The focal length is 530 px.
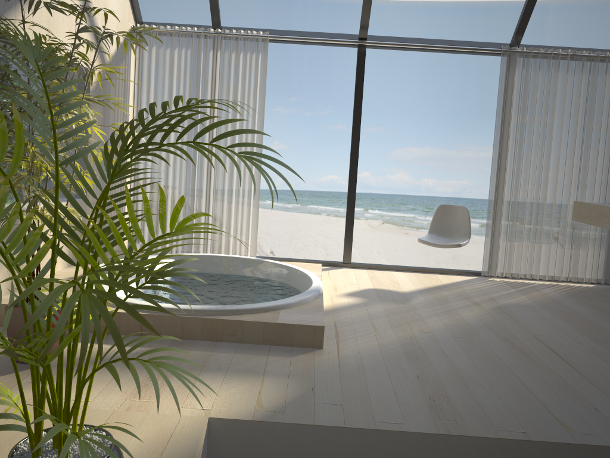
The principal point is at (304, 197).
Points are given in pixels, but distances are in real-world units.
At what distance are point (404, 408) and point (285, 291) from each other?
1.78 m

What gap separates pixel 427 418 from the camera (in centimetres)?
211

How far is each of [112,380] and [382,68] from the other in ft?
45.0

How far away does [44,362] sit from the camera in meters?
1.29

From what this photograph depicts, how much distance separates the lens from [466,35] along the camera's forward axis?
1447 cm

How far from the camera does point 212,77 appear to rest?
4800mm

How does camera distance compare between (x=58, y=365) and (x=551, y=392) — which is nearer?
(x=58, y=365)

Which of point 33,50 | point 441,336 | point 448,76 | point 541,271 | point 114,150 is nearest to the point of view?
point 114,150

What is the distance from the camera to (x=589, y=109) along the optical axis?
4736mm

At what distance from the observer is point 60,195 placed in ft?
12.1

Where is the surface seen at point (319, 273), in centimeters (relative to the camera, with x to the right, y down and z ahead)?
(11, 59, 406)

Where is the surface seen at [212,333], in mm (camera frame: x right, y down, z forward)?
(-493, 724, 2804)

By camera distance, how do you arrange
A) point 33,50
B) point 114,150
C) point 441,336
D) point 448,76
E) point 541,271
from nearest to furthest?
point 114,150 → point 33,50 → point 441,336 → point 541,271 → point 448,76

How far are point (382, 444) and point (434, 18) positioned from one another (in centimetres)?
1432

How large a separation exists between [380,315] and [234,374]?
4.46 ft

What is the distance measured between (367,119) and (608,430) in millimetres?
13321

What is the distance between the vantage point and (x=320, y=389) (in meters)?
2.30

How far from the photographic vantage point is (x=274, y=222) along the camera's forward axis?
49.7ft

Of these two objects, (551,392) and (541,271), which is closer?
(551,392)

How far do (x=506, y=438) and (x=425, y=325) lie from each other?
1.35 metres

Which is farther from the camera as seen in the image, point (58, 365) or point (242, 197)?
point (242, 197)

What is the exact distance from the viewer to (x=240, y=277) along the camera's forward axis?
4.23 metres

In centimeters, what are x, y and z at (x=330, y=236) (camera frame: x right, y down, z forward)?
(73, 113, 1531)
